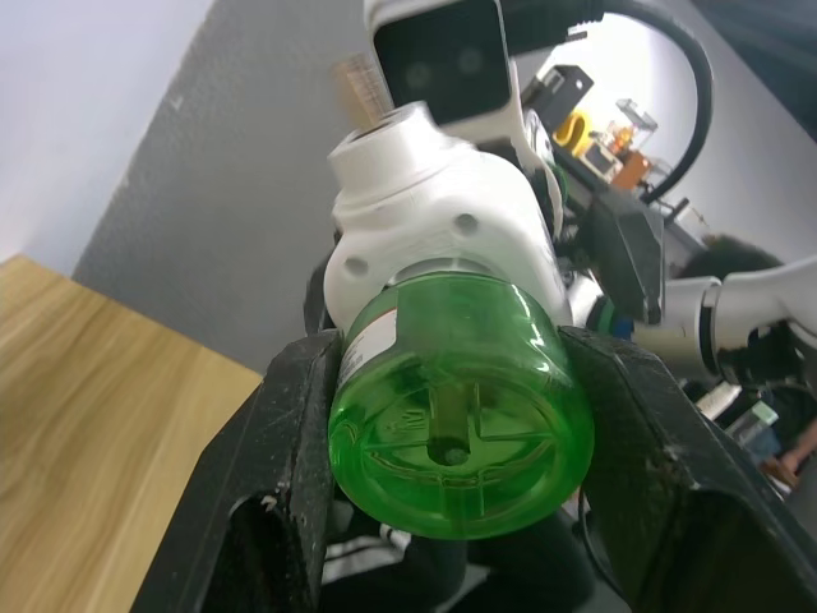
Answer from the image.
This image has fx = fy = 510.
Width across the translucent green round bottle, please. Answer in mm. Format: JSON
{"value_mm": 39}

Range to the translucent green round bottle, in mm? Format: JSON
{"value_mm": 79}

